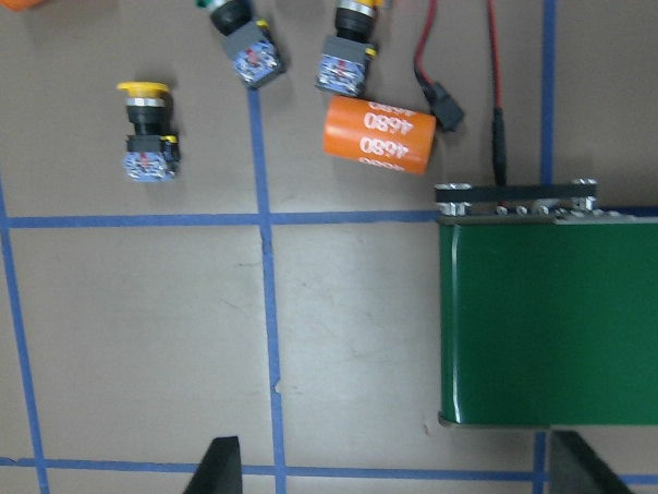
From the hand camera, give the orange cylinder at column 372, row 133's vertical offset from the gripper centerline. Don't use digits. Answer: up thirteen centimetres
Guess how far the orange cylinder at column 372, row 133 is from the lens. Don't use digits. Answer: thirty-eight centimetres
